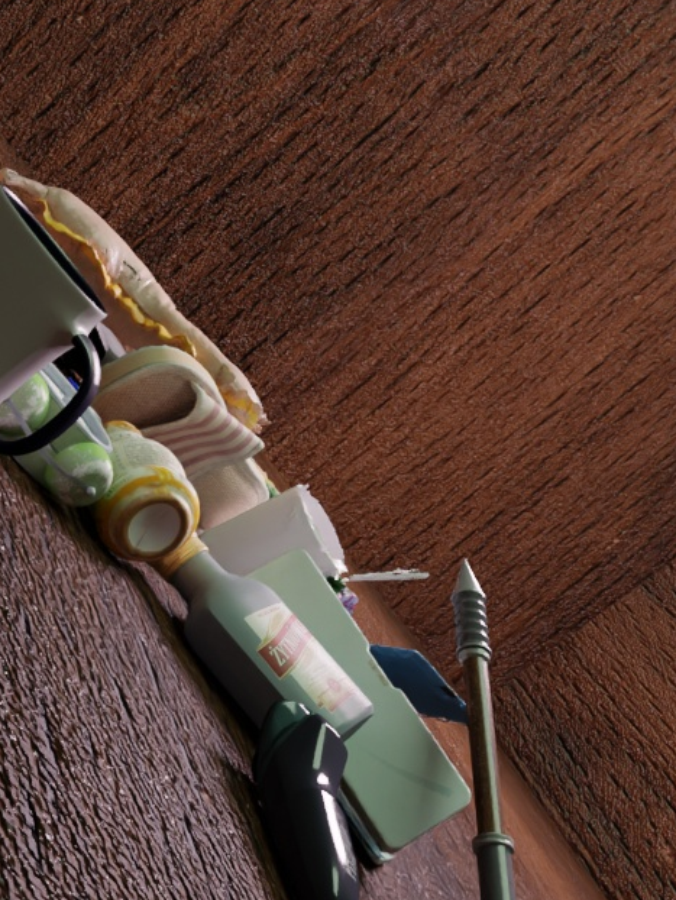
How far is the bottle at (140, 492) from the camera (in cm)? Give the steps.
Edges: (127, 422), (127, 561)
True size ≈ 8.5 cm
Size in the image = 561 - 422 = 139 px
Focal length ≈ 1330 px
Distance = focal length × true size / size in the image = 1330 × 8.5 / 139 = 81.3 cm
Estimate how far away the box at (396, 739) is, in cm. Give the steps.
Edges: (253, 572), (426, 833)
True size ≈ 20.6 cm
Size in the image = √((426 - 253)² + (833 - 572)²) = 313 px
Distance = focal length × true size / size in the image = 1330 × 20.6 / 313 = 87.5 cm
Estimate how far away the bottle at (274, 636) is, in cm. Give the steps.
Edges: (178, 546), (346, 739)
True size ≈ 15.6 cm
Size in the image = √((346 - 178)² + (739 - 546)²) = 256 px
Distance = focal length × true size / size in the image = 1330 × 15.6 / 256 = 81.0 cm
